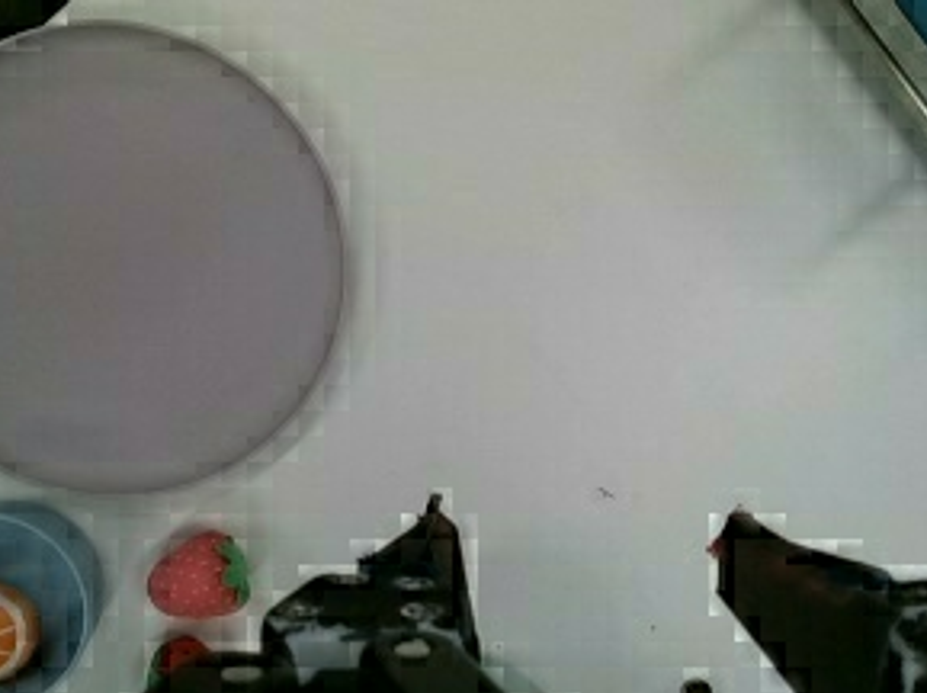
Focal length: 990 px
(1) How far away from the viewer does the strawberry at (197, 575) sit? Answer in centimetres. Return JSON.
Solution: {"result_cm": 52.3}
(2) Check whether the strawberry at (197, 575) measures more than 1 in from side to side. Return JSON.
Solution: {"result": true}
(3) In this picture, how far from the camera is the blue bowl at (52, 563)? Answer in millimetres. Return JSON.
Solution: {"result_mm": 530}
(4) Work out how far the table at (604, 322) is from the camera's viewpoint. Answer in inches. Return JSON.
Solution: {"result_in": 21.4}
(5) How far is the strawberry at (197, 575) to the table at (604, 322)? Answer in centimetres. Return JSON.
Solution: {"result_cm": 25.8}
